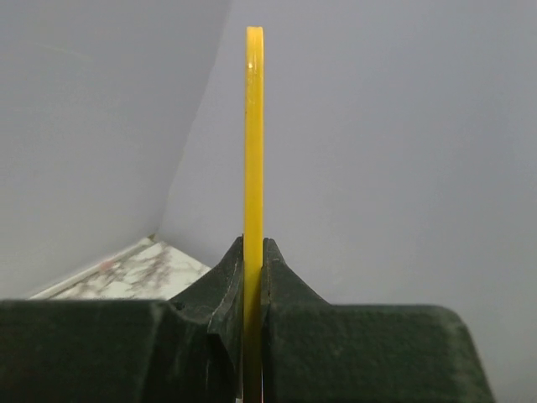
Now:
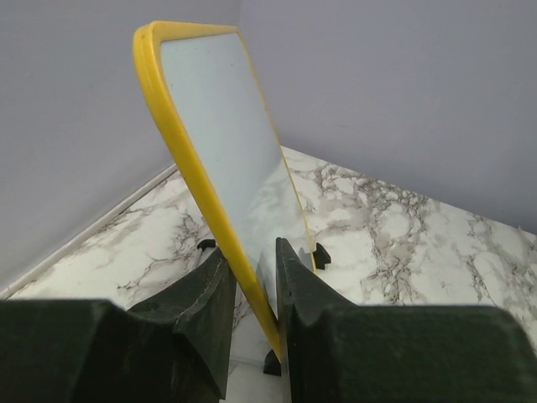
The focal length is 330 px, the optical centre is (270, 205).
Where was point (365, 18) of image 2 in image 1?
[317, 158]
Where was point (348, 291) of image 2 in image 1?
out of view
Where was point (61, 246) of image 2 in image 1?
out of view
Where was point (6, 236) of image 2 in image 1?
out of view
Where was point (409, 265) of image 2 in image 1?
out of view
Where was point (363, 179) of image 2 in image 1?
hidden
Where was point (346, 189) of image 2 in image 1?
hidden
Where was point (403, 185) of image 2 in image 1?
hidden
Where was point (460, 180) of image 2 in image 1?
hidden
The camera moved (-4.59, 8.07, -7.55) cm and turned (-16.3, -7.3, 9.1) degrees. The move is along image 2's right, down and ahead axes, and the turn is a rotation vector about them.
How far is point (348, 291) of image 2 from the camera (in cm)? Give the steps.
Match in image 1: out of view, so can't triangulate
Depth ≈ 41.7 cm
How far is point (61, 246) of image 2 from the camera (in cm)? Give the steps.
Match in image 1: out of view, so can't triangulate
Depth ≈ 38.7 cm
